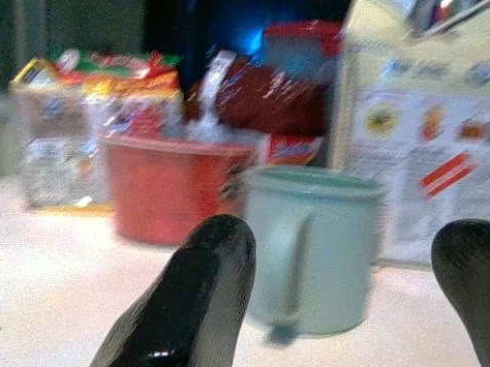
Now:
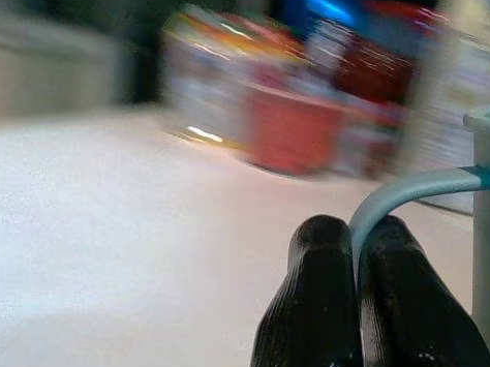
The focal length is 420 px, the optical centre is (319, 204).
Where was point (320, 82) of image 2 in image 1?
[212, 123]
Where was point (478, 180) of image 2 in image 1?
moved
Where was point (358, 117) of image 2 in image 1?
[263, 160]
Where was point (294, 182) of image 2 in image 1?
hidden
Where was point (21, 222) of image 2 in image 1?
out of view
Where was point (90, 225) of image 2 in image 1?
out of view
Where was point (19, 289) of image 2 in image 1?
out of view
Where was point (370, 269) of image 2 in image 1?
on the gripper
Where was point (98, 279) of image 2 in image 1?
out of view
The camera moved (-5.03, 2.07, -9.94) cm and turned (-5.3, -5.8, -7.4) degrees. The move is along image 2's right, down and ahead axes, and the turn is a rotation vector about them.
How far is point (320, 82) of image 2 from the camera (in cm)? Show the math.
In image 1: (212, 123)
Lens distortion: small
With the camera's turn undone = (212, 123) rotated by (5.3, 5.8, 7.4) degrees = (268, 73)
Shift in x = 268 − 320 = -52 px
Pixels from centre = 268 − 319 = -51 px
Depth = (focal length × move right − pixels from centre × move ahead) / shift = (420 × (-5.03) − (-51) × (-9.94)) / (-52) = (-2112.6 − 506.94) / (-52) = -2619.54 / (-52) = 50.4 cm
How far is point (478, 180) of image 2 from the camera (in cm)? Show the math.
In image 1: it moved, so can't triangulate
Depth ≈ 9.5 cm
